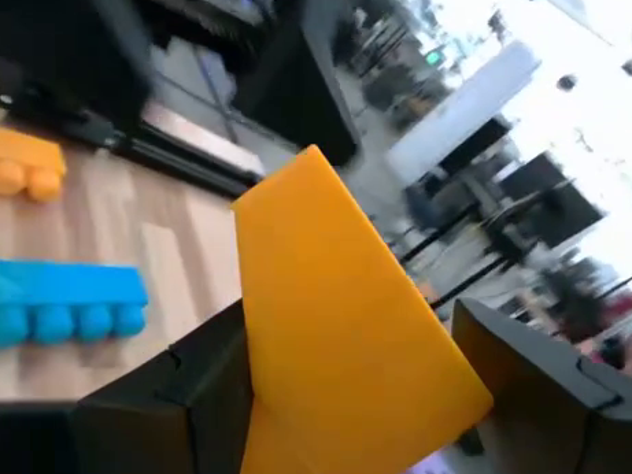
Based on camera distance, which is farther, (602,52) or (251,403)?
(602,52)

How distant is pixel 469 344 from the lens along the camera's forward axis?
0.094 meters

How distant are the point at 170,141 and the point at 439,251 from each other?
11.177 feet

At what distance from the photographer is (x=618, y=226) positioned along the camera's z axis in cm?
396.9

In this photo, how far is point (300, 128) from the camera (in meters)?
0.162

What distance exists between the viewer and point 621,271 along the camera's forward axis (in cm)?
387.1

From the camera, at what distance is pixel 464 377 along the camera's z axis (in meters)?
0.084

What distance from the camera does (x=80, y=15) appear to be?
0.309 ft

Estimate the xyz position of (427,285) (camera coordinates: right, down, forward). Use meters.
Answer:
(0.926, 0.407, 3.723)

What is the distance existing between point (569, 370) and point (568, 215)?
341.8 centimetres

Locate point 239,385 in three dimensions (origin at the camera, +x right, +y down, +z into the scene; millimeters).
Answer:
(-14, 27, 82)

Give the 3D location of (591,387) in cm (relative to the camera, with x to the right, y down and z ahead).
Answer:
(4.0, 2.2, 6.3)

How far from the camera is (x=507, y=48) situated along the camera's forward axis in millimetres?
4561

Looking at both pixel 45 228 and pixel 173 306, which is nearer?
pixel 45 228

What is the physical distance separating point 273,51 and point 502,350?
137 mm

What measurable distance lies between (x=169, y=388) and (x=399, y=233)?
4365mm

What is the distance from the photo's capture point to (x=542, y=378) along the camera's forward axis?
2.74 inches

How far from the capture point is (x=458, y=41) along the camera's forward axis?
491.2 cm

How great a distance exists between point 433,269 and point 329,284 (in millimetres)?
3821

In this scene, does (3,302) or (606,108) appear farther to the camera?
(606,108)

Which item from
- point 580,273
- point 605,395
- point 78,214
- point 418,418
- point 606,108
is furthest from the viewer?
point 606,108

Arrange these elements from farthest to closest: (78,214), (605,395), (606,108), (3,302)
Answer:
(606,108) > (78,214) > (3,302) > (605,395)

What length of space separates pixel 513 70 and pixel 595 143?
1.085 metres
